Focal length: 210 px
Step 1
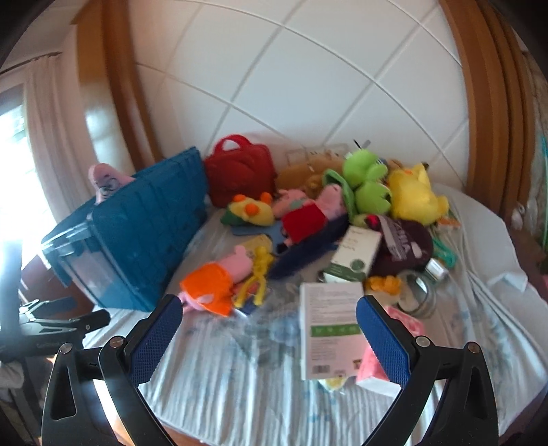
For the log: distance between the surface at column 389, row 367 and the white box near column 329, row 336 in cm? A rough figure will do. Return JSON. {"answer_cm": 24}
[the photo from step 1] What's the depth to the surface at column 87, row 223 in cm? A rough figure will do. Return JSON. {"answer_cm": 29}
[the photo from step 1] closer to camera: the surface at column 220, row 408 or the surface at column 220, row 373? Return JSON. {"answer": "surface at column 220, row 408"}
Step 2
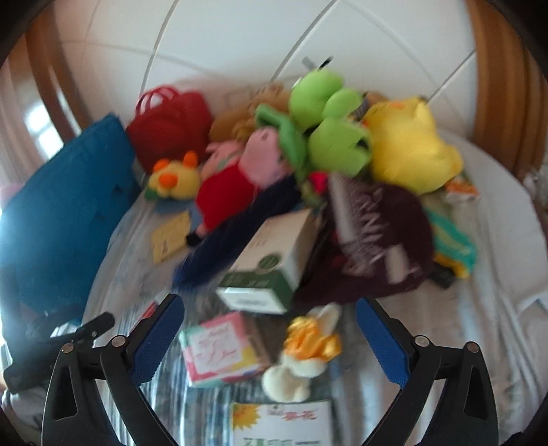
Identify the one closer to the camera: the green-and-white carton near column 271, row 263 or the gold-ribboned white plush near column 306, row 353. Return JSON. {"answer": "gold-ribboned white plush"}
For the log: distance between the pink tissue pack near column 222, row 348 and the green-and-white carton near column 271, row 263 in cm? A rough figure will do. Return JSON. {"answer_cm": 10}
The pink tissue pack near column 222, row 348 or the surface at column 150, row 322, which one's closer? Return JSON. {"answer": "surface at column 150, row 322"}
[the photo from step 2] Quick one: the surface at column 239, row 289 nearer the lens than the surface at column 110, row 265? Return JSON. {"answer": true}
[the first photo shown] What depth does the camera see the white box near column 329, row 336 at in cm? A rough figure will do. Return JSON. {"answer_cm": 28}
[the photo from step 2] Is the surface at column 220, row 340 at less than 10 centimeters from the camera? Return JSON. {"answer": false}
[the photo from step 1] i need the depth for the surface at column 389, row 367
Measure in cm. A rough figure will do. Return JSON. {"answer_cm": 7}
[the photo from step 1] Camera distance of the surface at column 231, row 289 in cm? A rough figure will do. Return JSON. {"answer_cm": 45}
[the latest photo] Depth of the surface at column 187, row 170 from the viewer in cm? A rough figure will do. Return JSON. {"answer_cm": 45}
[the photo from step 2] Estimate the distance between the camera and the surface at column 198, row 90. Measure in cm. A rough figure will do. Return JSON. {"answer_cm": 55}
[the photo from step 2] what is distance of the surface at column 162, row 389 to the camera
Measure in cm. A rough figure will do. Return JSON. {"answer_cm": 21}
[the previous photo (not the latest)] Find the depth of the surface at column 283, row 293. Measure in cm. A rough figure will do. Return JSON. {"answer_cm": 45}
